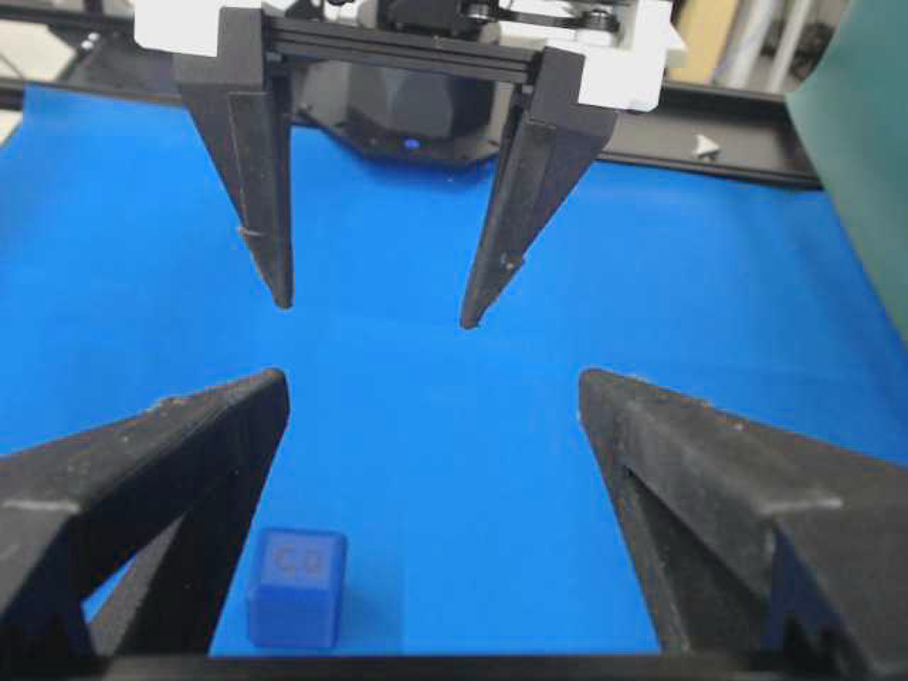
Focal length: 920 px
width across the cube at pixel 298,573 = 3.8 cm.
